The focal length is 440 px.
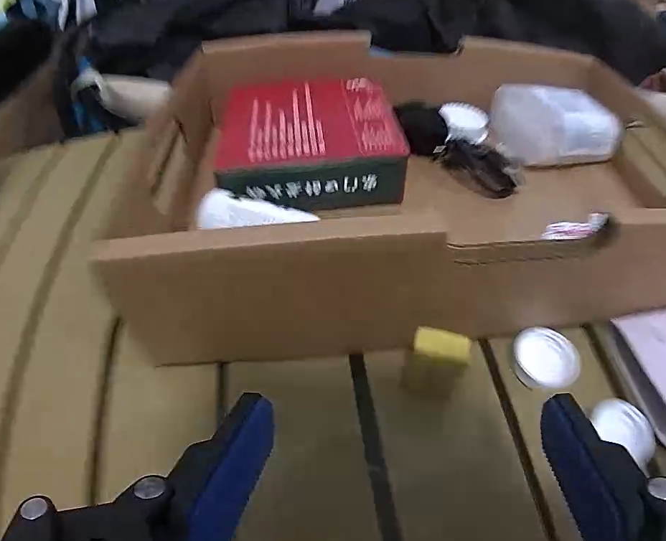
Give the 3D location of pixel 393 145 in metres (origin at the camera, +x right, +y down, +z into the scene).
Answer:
(0.031, -0.067, 0.230)

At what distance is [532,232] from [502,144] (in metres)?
0.093

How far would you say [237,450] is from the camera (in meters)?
0.093

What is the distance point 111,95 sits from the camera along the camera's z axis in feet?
1.278

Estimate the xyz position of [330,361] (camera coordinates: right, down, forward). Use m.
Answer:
(-0.002, 0.038, 0.183)

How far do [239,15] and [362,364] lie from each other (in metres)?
0.366

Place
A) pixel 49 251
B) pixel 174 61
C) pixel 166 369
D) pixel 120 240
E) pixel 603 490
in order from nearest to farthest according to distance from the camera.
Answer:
pixel 603 490 → pixel 120 240 → pixel 166 369 → pixel 49 251 → pixel 174 61

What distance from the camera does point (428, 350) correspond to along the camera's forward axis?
150mm

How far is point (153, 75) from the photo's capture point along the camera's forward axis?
402 millimetres

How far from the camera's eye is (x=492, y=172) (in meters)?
0.259

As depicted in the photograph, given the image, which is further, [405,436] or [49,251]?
[49,251]

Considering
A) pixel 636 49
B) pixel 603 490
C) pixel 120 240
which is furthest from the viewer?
pixel 636 49

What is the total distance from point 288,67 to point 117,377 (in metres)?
0.226

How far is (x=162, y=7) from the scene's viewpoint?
387 mm

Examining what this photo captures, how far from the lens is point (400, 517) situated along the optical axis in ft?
0.450

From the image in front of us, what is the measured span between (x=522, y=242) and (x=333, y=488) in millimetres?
112

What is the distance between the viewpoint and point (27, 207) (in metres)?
0.272

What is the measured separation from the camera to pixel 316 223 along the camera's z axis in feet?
0.451

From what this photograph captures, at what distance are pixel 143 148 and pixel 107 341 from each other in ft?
0.300

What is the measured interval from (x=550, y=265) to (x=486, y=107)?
21.0 cm

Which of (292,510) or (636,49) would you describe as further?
(636,49)

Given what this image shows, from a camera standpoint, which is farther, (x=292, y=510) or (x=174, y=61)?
(x=174, y=61)

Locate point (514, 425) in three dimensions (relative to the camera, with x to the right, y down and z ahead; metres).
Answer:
(0.072, 0.063, 0.160)
